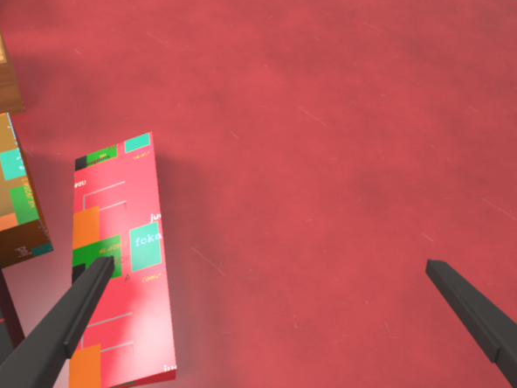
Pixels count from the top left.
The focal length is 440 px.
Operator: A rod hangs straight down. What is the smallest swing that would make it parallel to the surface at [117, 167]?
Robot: 66°
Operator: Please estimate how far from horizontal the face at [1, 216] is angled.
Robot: 0°
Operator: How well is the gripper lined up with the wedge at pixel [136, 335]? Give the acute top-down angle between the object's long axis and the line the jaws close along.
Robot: 79°
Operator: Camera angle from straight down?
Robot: 36°
